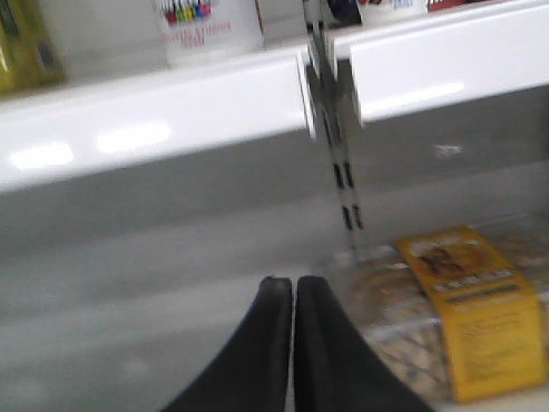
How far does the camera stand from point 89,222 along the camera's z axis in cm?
65.1

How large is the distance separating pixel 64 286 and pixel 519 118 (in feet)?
1.81

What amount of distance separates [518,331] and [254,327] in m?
0.37

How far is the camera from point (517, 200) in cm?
60.0

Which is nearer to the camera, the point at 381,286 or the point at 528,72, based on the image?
the point at 528,72

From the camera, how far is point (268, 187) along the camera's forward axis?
24.37 inches

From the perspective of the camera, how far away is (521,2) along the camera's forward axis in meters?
0.20

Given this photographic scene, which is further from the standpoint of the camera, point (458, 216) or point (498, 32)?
point (458, 216)

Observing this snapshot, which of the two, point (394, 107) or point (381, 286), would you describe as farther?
point (381, 286)

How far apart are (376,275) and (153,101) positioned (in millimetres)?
309

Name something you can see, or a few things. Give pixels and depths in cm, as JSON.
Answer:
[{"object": "yellow label", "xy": [477, 315], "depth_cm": 40.6}]

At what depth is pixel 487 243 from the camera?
491 millimetres

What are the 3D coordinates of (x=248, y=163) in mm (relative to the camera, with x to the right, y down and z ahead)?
(-28, -48, 613)

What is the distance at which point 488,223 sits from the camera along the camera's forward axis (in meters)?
0.56

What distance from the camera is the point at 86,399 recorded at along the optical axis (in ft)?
1.89

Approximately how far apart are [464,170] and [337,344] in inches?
21.56

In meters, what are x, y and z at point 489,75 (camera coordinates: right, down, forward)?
(0.080, -0.049, 0.201)

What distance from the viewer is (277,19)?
0.56 meters
